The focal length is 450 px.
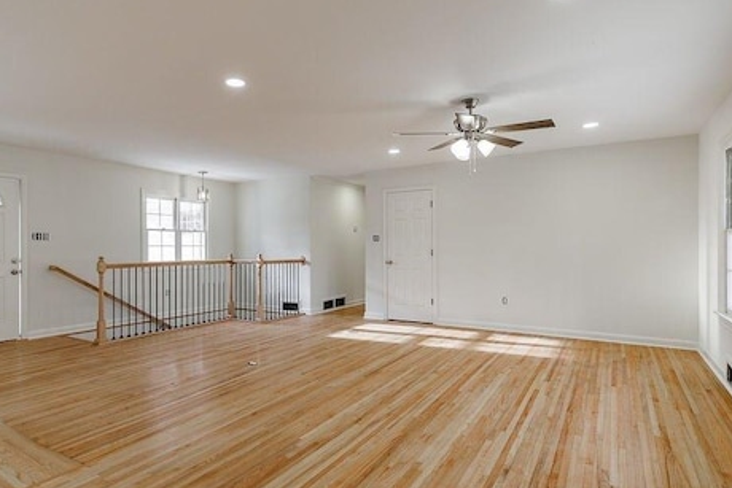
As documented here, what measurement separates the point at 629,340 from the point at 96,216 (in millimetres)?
7856

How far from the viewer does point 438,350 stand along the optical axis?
5625 millimetres

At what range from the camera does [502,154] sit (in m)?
6.79

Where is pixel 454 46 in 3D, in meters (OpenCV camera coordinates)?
(0.59, -1.35, 3.13)

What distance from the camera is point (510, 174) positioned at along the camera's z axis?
689cm

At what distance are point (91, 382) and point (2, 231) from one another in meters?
3.08

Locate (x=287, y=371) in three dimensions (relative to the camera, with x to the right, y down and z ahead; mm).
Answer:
(-830, 1320, 4596)

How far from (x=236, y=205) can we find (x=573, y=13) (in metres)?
7.80

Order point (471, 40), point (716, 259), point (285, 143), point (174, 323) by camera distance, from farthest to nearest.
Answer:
point (174, 323)
point (285, 143)
point (716, 259)
point (471, 40)

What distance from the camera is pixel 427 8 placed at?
8.61ft

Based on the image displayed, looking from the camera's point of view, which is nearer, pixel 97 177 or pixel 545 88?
pixel 545 88

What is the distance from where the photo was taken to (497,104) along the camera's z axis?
4396mm

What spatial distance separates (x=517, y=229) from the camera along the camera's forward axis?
22.4ft

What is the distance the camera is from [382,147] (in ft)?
20.1

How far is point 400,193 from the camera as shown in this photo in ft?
25.6

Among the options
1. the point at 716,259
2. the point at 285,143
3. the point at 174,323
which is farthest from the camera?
the point at 174,323

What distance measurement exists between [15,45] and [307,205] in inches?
232

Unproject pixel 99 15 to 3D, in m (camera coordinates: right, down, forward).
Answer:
(-1.58, -1.35, 2.53)

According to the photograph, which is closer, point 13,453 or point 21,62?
point 13,453

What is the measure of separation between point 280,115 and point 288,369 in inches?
105

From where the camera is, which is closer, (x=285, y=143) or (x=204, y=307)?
(x=285, y=143)

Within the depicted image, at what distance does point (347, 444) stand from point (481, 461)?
2.71 feet

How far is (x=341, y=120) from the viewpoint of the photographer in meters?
4.79
